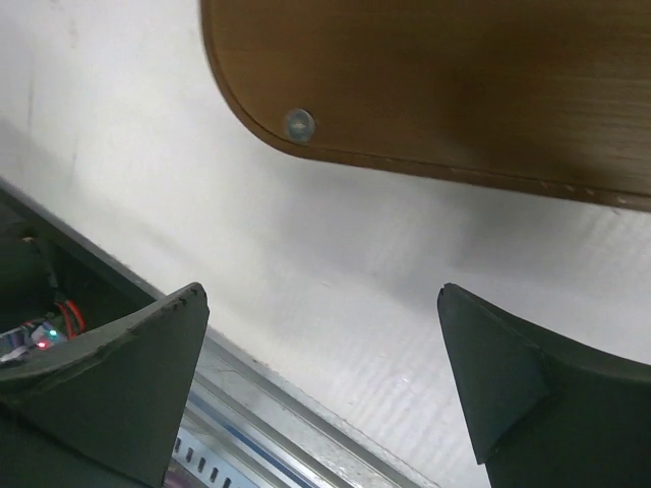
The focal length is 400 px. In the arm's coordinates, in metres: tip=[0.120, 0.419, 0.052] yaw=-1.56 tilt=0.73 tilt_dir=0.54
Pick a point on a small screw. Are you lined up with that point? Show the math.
Small screw: pixel (299, 122)
Going straight down, the gripper lands at: (354, 268)
Error right in the image: about -0.024 m
Error up in the image: about 0.062 m
Image right, in the arm's axes = (cos(yaw), sin(yaw)) = (cos(-1.56), sin(-1.56)) = (0.011, -1.000)
Image up, in the arm's axes = (-sin(yaw), cos(yaw)) = (1.000, 0.011)
Move = error right * image right + error up * image up = -0.024 * (0.011, -1.000) + 0.062 * (1.000, 0.011) = (0.062, 0.025) m
Goal = tip + move = (0.120, 0.419) + (0.062, 0.025) = (0.182, 0.444) m
Distance to move = sqrt(0.062^2 + 0.025^2) = 0.067 m
Lined up (within 0.02 m)? 0.067 >= 0.02, so no
